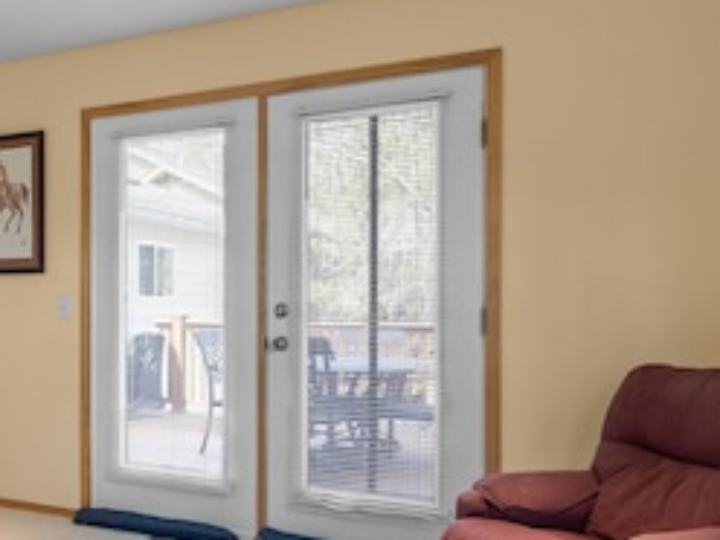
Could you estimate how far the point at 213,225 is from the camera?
3864mm

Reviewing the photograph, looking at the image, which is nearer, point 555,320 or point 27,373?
point 555,320

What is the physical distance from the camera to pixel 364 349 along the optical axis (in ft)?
11.9

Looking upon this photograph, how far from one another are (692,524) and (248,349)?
1.86 m

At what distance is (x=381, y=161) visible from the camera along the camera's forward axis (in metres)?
3.62

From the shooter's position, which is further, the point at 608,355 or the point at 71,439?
the point at 71,439

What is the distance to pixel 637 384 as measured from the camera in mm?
3048

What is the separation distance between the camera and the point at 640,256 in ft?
10.9

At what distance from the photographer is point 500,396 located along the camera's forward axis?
344 centimetres

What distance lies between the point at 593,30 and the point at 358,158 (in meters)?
0.97

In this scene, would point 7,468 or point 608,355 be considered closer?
point 608,355

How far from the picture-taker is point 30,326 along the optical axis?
4128 mm

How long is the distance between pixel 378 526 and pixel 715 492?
4.56ft

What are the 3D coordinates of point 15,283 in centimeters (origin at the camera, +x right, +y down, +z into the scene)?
(-182, 7, 417)

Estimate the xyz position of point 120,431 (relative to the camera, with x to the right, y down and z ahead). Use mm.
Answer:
(-1181, 798, 3978)

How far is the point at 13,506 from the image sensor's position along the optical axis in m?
4.13

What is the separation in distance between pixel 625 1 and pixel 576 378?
1384mm

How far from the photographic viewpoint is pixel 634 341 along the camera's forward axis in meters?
3.34

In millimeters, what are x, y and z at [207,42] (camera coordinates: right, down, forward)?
(-723, -1065, 3877)

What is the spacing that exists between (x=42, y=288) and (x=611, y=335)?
2625 millimetres

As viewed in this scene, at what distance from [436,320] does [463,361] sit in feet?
0.62
